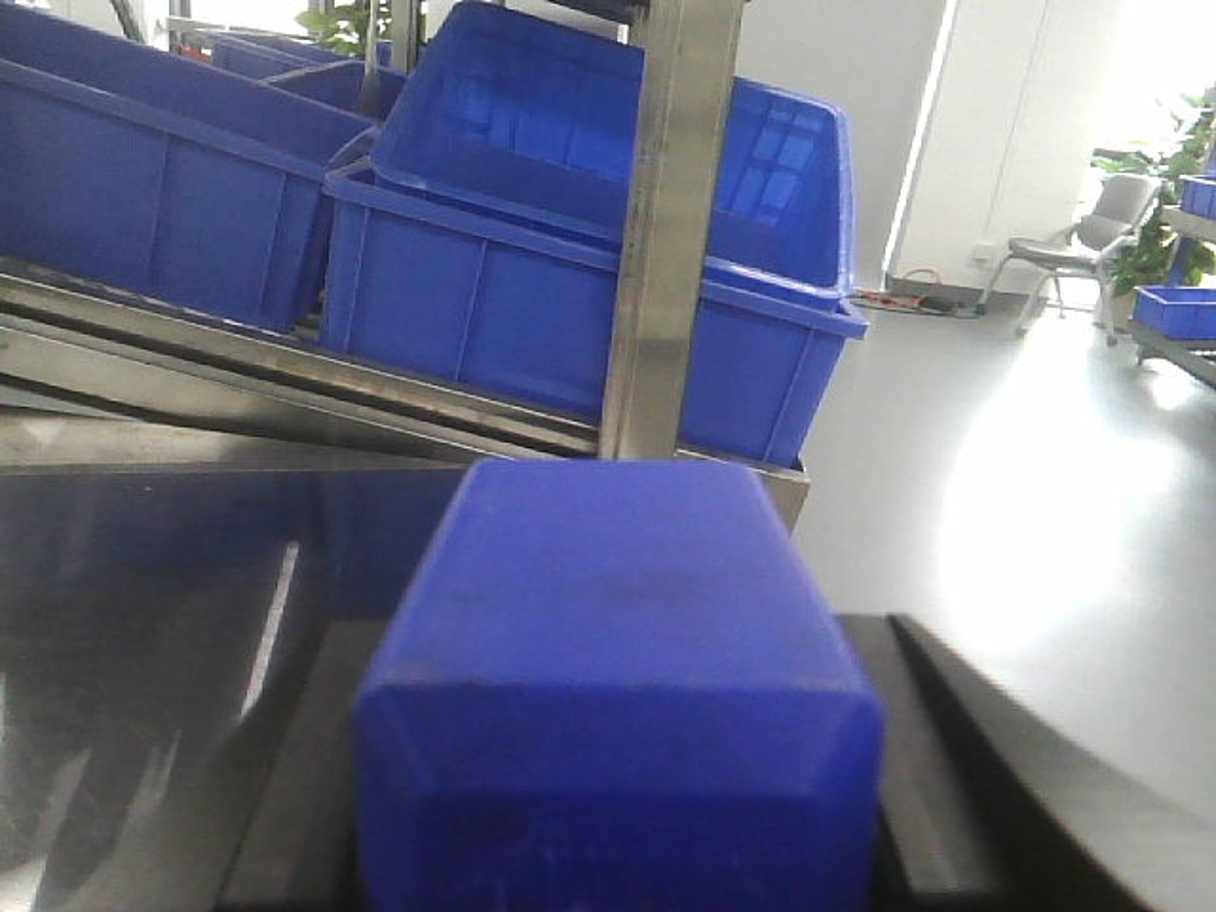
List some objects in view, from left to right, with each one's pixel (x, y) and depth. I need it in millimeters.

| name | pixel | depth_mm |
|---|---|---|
| blue plastic bin | [137, 168] | 828 |
| blue plastic bin | [339, 84] | 1347 |
| blue plastic bin | [432, 287] | 819 |
| blue plastic bin | [506, 111] | 1059 |

